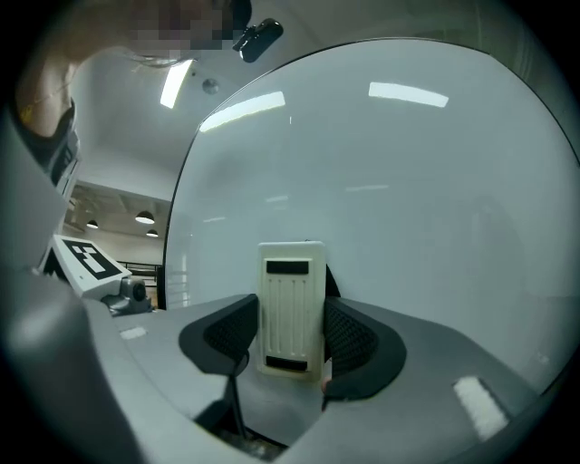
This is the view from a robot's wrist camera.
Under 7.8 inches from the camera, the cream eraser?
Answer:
Yes
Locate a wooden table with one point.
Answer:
Not in frame
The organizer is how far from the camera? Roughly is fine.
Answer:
Organizer not found
